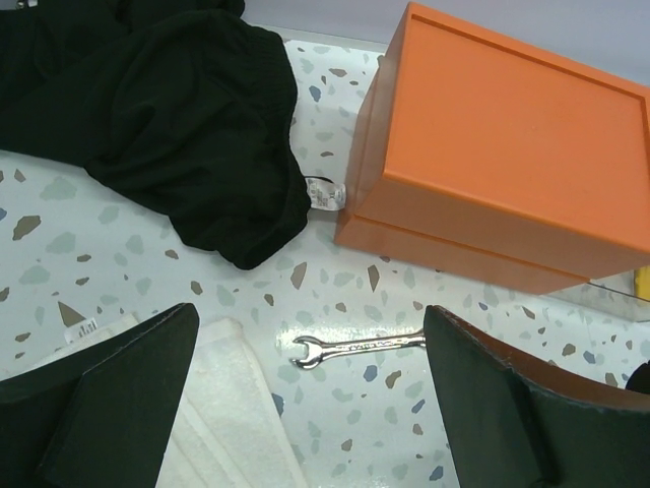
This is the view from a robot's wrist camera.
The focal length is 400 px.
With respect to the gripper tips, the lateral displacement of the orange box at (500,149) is 13.3 centimeters right.
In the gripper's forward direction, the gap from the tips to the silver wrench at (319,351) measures 8.8 centimeters.
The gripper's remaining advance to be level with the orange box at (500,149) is 16.4 centimeters.
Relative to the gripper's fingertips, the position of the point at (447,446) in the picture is lower.
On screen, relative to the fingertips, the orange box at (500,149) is higher.
